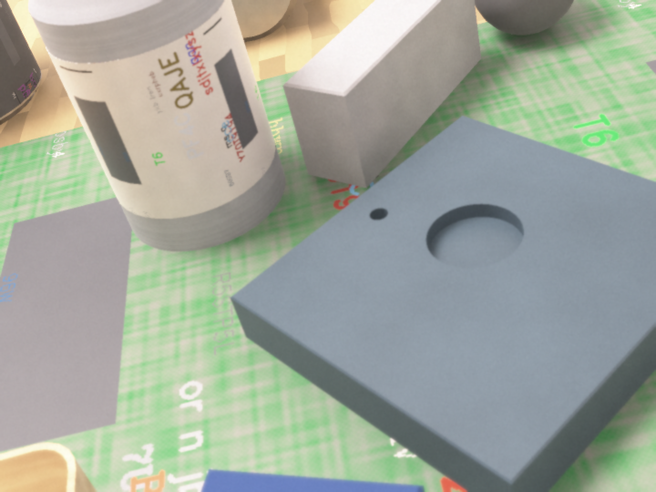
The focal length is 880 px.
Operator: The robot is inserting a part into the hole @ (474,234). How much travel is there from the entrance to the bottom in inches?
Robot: 0.2 inches
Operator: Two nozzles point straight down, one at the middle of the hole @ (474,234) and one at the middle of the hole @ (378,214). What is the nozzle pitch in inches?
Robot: 1.2 inches
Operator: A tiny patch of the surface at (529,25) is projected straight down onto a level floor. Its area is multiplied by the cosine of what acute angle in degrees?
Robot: 60°
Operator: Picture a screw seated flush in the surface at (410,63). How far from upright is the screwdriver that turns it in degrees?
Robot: 90°
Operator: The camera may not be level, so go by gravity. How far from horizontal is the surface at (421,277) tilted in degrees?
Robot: 0°
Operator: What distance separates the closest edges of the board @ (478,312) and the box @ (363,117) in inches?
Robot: 0.7 inches
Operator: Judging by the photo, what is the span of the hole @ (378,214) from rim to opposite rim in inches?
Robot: 0.2 inches
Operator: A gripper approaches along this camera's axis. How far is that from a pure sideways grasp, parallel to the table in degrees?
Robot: 40°
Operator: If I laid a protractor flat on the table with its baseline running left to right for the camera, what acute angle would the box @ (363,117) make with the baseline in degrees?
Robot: 56°
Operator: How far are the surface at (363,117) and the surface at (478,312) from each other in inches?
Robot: 3.7 inches
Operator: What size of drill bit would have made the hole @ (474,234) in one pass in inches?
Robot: 1.1 inches
